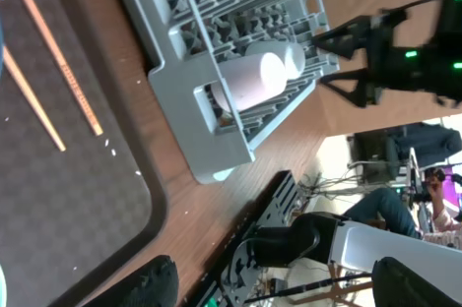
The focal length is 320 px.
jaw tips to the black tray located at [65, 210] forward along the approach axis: 171 mm.
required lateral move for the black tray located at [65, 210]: Left.
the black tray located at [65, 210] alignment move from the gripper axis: 191 mm to the left, 97 mm down.
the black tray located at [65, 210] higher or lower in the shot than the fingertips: Higher.
